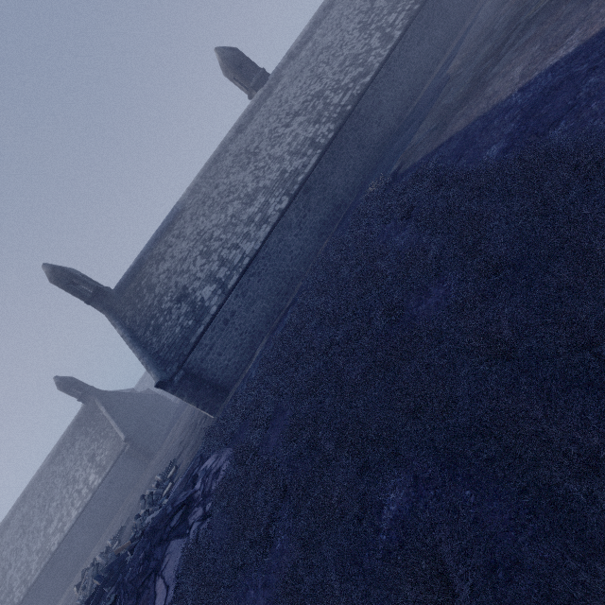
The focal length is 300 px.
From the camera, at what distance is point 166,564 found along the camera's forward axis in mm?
7793

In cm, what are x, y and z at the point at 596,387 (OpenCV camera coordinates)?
(225, 65, 231)

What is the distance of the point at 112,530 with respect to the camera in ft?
80.0

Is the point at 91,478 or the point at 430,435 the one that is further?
the point at 91,478

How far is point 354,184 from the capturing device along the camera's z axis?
56.9 ft

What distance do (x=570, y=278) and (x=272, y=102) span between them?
2350 cm

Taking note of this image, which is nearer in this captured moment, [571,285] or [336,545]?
[571,285]

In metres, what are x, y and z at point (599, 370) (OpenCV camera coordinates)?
(2.27, 0.52, 2.31)

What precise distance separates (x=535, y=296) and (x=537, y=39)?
877cm

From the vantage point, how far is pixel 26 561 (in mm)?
28531

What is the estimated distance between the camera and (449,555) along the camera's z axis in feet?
8.02

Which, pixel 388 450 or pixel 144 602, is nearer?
pixel 388 450

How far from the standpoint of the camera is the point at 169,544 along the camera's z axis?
27.2ft

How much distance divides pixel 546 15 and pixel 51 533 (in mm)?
46966

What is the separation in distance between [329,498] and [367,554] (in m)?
0.69

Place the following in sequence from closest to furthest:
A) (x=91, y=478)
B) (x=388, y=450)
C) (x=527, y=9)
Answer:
(x=388, y=450)
(x=527, y=9)
(x=91, y=478)

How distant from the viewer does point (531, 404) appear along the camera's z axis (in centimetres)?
238

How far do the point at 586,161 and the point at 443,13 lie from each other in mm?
22943

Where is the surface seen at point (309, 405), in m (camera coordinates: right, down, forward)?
(0.14, 2.02, 5.95)

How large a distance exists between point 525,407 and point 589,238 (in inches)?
74.5

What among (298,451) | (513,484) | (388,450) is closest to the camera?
(513,484)

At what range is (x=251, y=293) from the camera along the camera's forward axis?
16.0 m

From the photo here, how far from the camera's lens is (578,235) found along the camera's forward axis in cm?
291
